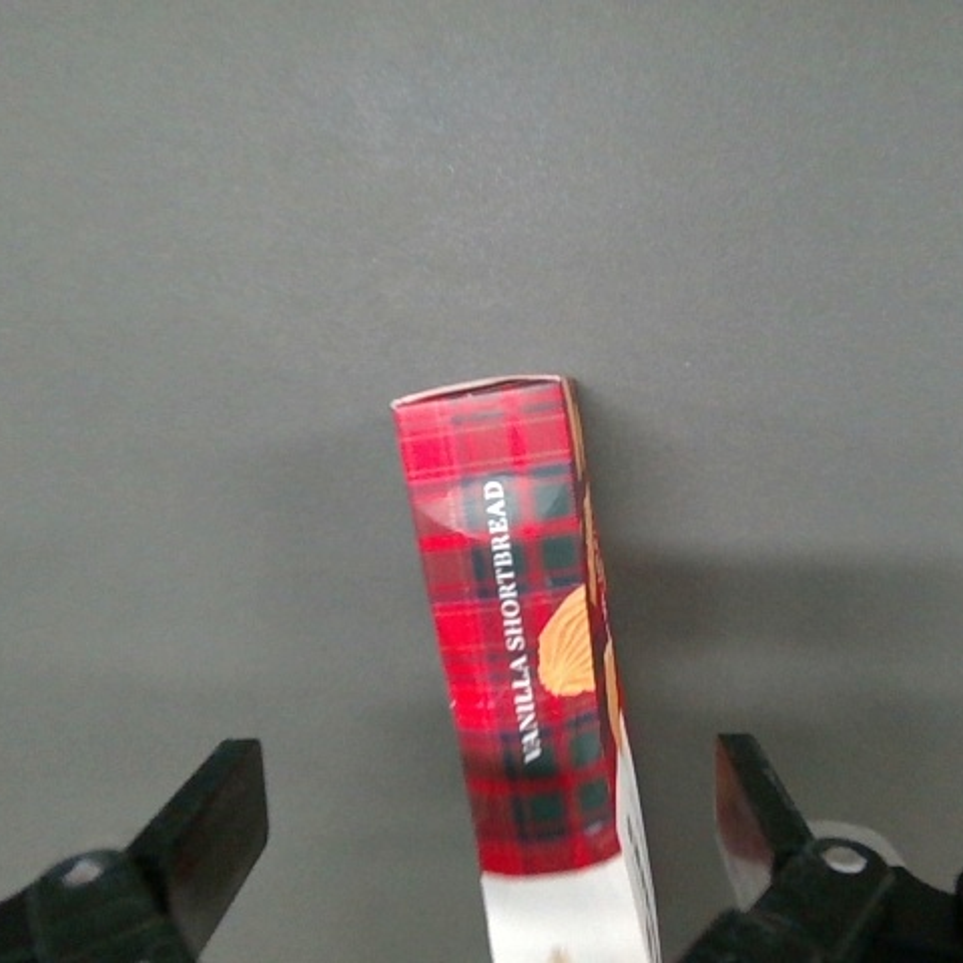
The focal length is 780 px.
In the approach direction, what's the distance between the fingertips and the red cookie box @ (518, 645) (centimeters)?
2.5 centimeters.
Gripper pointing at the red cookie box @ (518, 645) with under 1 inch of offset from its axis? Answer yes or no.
Yes.
